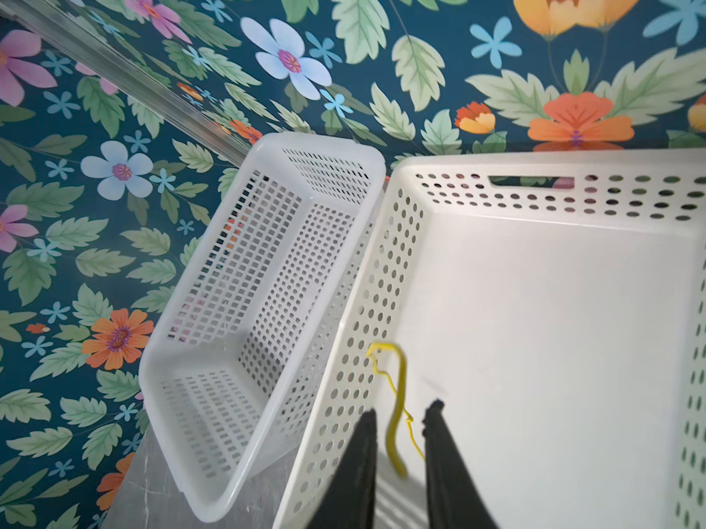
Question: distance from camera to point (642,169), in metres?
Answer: about 0.175 m

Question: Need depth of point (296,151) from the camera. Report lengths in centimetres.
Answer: about 39.7 cm

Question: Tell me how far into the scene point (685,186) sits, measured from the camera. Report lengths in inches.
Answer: about 6.6 in

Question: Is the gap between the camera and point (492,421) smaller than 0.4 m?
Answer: yes

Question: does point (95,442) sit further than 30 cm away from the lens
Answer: yes

